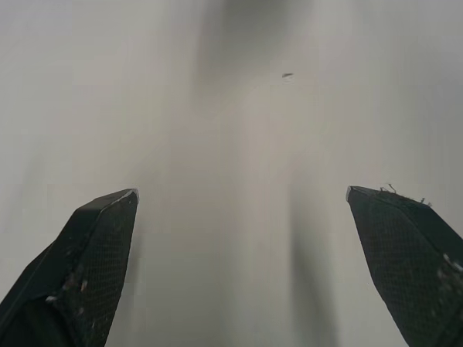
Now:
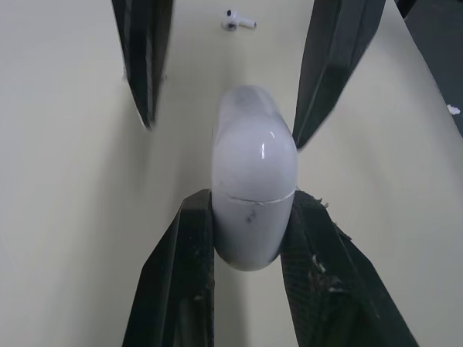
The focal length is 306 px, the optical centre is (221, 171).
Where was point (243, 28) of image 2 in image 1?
out of view
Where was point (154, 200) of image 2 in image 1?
[231, 66]
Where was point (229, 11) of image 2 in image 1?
out of view
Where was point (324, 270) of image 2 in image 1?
on the gripper
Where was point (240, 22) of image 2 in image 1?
out of view
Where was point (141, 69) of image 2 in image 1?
moved
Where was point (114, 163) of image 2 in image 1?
[195, 41]
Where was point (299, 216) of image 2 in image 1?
on the gripper
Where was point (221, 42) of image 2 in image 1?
out of view
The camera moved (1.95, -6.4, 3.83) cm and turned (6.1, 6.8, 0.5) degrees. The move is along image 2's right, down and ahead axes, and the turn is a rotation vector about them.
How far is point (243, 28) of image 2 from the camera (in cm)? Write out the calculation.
In image 1: out of view, so can't triangulate
Estimated depth: about 26.9 cm
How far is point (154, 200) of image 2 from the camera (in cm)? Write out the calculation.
In image 1: (231, 66)
Lens distortion: small
Without the rotation = (231, 66) rotated by (-6.1, -6.8, -0.5) degrees = (194, 101)
Parallax in y = 101 - 200 = -99 px
Pixels from centre = 101 - 171 = -70 px
Depth = (focal length * move down - pixels from centre * move ahead) / parallax = (306 * (-6.4) - (-70) * 3.83) / (-99) = (-1958.4 - (-268.1)) / (-99) = -1690.3 / (-99) = 17.1 cm
